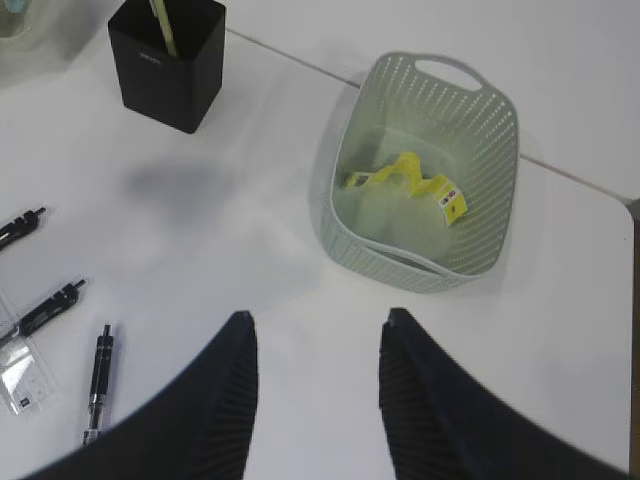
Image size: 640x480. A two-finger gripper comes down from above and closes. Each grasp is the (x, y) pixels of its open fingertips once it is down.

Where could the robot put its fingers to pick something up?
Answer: [[79, 380], [125, 378]]

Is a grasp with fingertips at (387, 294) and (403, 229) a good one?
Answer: Yes

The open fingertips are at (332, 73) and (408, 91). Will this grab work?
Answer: No

